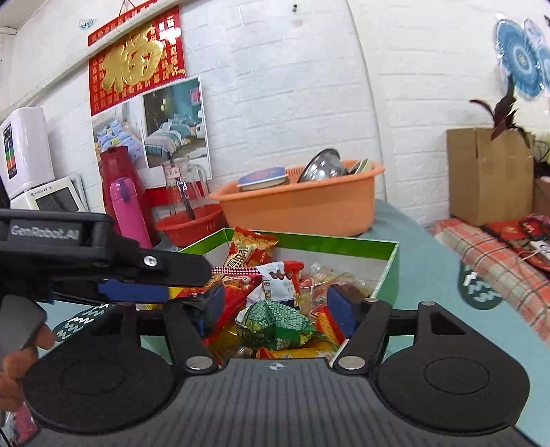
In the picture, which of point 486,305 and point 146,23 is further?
point 146,23

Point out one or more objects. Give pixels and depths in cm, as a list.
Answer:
- green packet (276, 320): 16.4 cm

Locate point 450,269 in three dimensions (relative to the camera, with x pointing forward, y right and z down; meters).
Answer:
(0.281, 0.230, 0.060)

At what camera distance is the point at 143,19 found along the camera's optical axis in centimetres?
49.8

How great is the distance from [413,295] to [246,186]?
35.4cm

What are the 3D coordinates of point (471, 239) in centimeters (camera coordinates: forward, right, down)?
(46.3, 44.3, 3.7)

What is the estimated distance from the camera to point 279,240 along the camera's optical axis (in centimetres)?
34.6

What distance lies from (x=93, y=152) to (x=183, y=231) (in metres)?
0.473

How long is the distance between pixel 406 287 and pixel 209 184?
1.813ft

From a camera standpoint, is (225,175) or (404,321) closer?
(404,321)

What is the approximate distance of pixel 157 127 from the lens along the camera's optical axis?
2.027ft

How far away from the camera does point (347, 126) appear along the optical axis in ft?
1.989

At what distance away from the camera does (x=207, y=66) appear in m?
0.579

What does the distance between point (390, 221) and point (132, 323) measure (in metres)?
0.495

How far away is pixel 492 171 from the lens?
455 mm

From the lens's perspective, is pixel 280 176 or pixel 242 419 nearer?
pixel 242 419

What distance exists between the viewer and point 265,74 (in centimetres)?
58.0

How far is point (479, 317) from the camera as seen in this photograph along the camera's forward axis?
0.621ft
